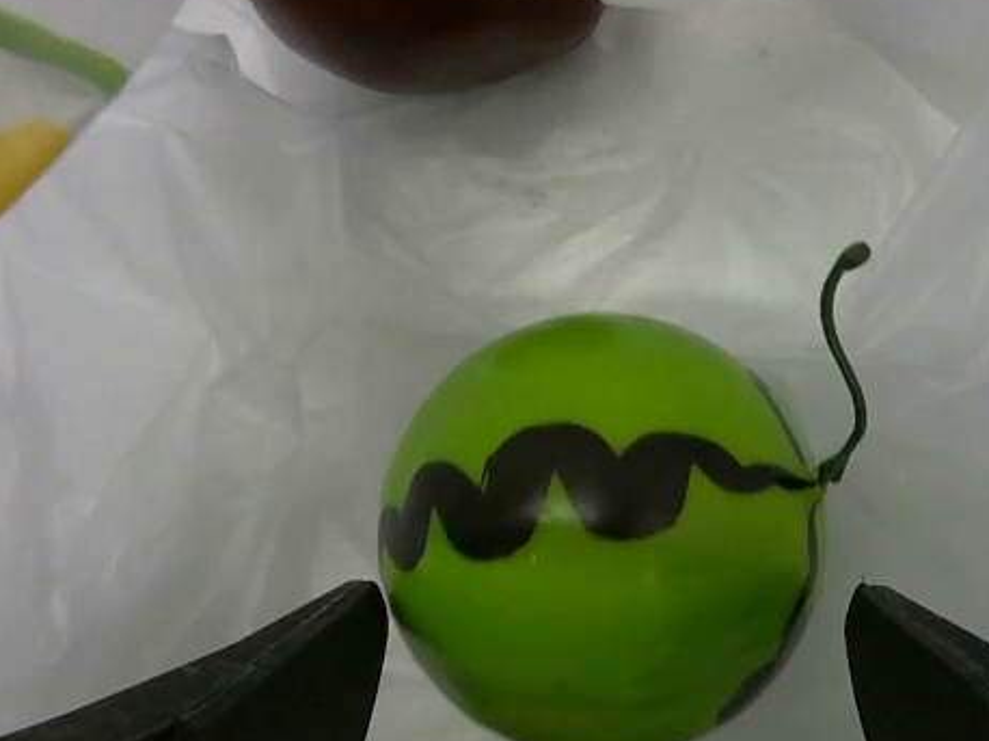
Q1. How far are the pincers' tips from the green fruit at [601, 539]?
A1. Roughly 1.3 inches

Q2. Robot, how far are your fingertips from the maroon fruit at [415, 11]?
A2. Roughly 5.0 inches

